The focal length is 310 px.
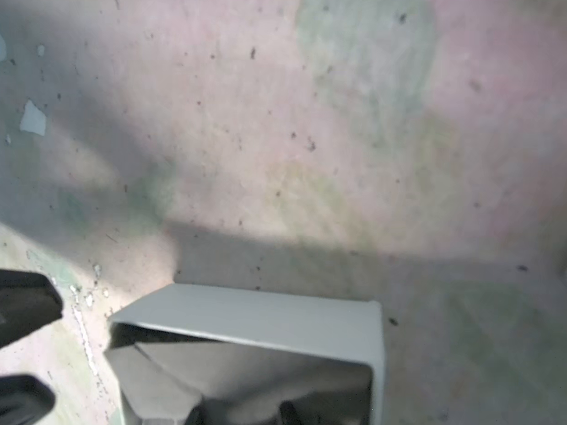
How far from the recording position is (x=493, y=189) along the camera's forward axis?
8.2 centimetres

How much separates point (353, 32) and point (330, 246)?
52mm

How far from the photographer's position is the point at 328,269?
0.309 ft

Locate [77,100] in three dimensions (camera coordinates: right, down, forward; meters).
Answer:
(-0.078, -0.039, 0.109)

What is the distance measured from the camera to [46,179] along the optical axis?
11.9cm

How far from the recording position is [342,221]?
0.300 feet

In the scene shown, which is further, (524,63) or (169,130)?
(169,130)

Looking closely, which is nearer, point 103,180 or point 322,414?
point 322,414

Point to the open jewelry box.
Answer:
(247,318)

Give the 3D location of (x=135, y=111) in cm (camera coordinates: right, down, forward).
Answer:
(-5.2, -3.2, 10.4)

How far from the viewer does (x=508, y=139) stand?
0.264 feet

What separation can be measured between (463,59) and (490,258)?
44 millimetres

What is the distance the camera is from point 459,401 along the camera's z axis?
90 millimetres

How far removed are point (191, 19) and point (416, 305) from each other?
0.331 feet

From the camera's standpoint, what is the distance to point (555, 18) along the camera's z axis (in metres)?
0.076

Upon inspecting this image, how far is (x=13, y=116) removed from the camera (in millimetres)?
119

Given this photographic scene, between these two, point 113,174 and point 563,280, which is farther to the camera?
point 113,174
